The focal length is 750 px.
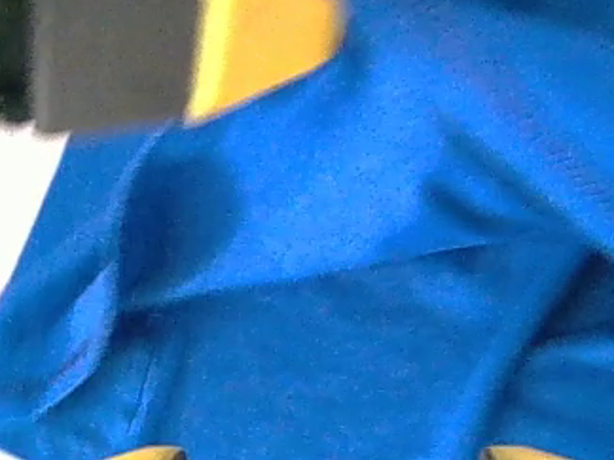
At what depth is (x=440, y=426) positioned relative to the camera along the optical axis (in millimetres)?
225

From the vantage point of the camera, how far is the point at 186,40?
0.15 m

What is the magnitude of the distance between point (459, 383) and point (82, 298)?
0.16 m

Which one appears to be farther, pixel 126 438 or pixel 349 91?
pixel 126 438

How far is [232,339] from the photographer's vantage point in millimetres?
274

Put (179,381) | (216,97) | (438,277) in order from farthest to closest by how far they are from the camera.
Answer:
1. (179,381)
2. (438,277)
3. (216,97)

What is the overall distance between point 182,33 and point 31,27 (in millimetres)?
33

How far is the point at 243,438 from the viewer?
0.26 meters

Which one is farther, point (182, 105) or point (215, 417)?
point (215, 417)

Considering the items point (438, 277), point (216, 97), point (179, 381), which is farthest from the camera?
point (179, 381)

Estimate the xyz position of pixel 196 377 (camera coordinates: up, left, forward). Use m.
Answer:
(-0.054, 0.040, 0.277)

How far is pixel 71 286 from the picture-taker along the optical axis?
0.31 meters

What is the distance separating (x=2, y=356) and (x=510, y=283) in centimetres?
21.4

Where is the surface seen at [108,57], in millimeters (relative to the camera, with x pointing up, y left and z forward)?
(35, 40, 150)

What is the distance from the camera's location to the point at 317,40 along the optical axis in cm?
16.6

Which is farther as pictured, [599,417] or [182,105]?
[599,417]

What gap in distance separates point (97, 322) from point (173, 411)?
0.05 m

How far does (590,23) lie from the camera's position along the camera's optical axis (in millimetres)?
233

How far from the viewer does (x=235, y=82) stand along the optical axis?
156mm

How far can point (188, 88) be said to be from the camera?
15.4 centimetres

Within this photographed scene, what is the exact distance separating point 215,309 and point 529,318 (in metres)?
0.12

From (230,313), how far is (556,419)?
0.402ft

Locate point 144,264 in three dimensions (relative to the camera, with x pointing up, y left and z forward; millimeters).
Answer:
(-12, 60, 280)
